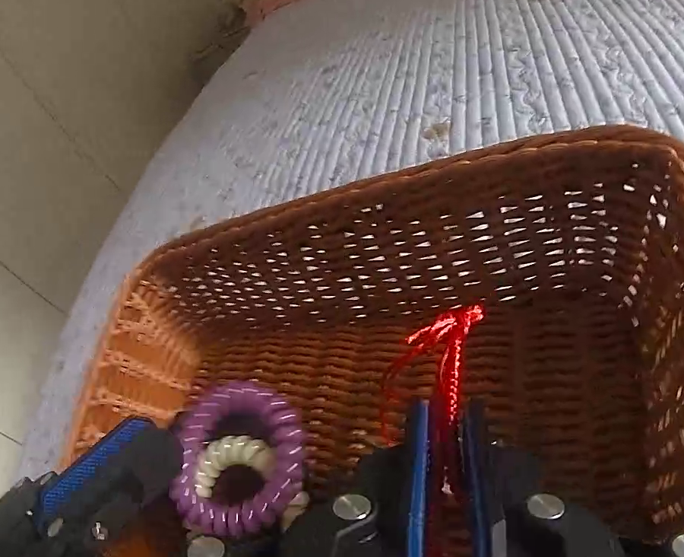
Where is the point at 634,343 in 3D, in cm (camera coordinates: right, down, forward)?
(10.2, 2.3, 14.1)

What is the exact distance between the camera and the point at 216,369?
25.3 cm

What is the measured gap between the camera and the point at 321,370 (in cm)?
20.8

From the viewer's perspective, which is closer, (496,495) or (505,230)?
(496,495)

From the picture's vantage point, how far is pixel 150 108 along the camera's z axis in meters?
1.414

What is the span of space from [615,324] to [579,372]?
2.3cm

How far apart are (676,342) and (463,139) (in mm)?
201

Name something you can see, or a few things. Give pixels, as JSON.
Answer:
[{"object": "red cord bracelet", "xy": [448, 358]}, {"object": "purple spiral hair tie", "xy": [239, 467]}]

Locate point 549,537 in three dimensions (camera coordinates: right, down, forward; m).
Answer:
(0.033, 0.043, 0.063)

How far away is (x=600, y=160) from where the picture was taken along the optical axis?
13.3 centimetres

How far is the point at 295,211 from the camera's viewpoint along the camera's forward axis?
0.201 metres

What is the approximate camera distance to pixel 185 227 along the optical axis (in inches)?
16.15

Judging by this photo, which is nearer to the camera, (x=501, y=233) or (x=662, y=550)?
(x=662, y=550)

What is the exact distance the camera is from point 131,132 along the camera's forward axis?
1.340 metres

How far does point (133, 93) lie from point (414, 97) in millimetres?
1341

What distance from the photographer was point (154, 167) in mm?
602

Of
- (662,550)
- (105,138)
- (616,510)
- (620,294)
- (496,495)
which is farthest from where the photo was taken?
(105,138)

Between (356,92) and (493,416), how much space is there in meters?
0.327
